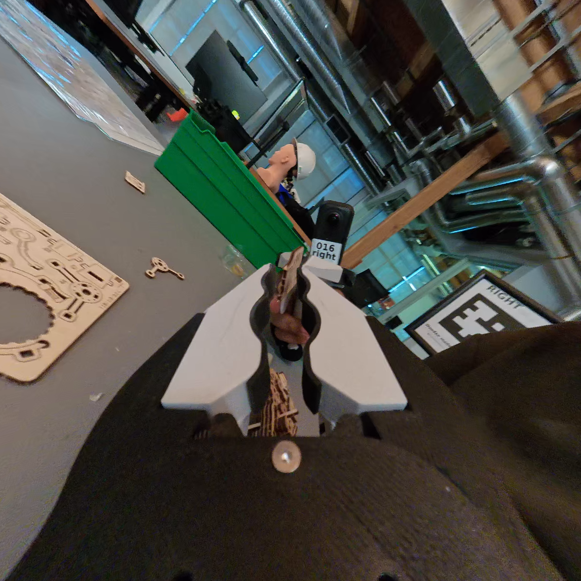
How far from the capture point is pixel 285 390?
0.221 m

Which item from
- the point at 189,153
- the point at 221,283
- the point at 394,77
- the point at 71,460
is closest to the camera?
the point at 71,460

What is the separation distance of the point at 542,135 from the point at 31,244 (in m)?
3.219

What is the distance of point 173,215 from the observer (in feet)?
1.062

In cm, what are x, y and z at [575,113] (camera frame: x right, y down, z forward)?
(217.0, -135.2, 185.7)

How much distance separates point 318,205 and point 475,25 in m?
1.797

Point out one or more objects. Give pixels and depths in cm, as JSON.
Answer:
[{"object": "cut-out plywood sheet", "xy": [47, 298], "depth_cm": 12.4}, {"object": "wooden assembly", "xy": [278, 405], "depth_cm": 18.2}, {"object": "green bin", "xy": [226, 201], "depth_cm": 41.2}]

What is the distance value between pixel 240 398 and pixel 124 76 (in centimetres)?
589.8

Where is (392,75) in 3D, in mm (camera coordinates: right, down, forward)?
(1575, -3325, 3769)

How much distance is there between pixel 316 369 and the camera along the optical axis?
73 mm

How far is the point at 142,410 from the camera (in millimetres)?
62

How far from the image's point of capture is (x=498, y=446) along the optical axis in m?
0.233

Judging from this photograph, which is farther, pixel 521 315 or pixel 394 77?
pixel 394 77

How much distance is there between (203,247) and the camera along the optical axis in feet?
1.103

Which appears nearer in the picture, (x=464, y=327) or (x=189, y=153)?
(x=189, y=153)

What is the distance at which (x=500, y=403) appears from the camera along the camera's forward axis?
266mm

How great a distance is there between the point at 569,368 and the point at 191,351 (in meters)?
0.367

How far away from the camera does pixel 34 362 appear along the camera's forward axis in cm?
10.3
